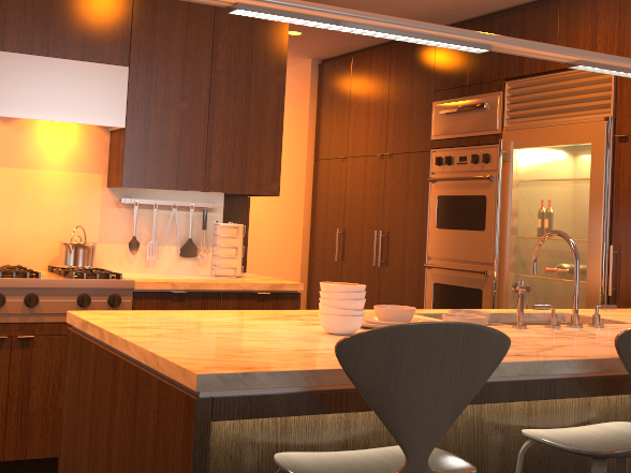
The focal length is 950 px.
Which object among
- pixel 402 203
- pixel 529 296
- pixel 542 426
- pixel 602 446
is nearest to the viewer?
pixel 602 446

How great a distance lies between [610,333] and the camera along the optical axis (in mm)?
3189

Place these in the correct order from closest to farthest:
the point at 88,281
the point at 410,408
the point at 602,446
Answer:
the point at 410,408 < the point at 602,446 < the point at 88,281

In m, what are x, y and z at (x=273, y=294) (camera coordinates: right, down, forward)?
(-0.22, 0.30, 4.99)

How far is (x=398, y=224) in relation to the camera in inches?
261

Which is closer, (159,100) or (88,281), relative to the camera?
(88,281)

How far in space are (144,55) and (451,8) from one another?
1927mm

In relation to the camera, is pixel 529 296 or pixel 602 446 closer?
pixel 602 446

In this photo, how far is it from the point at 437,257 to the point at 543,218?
3.60 feet

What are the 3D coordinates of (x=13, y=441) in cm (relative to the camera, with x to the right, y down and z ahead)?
(-135, 92, 446)

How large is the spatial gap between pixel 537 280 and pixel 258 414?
3.45 meters

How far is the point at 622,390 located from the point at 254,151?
3.09 metres

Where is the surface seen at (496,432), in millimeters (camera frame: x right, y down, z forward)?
(523, 566, 2761)

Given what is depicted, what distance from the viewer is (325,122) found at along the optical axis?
7729 mm

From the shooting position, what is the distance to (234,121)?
522 cm

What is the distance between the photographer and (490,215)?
5.66 m

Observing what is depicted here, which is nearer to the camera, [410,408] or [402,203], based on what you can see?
[410,408]

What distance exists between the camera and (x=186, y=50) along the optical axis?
509 cm

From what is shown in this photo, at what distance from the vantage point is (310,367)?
7.16ft

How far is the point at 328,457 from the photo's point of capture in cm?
238

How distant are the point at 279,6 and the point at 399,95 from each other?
13.4 ft

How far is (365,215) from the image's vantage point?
7.07 m

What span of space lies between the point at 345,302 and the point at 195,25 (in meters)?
2.77
